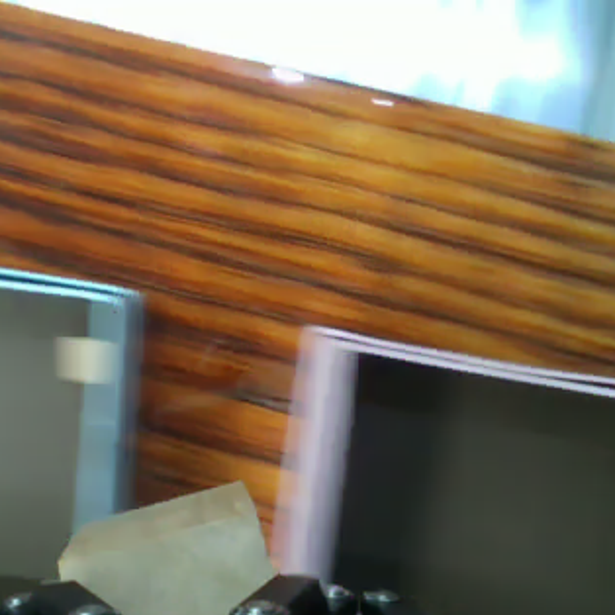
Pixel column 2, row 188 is 0.0 centimetres above the table.
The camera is 42.8 centimetres above the table.
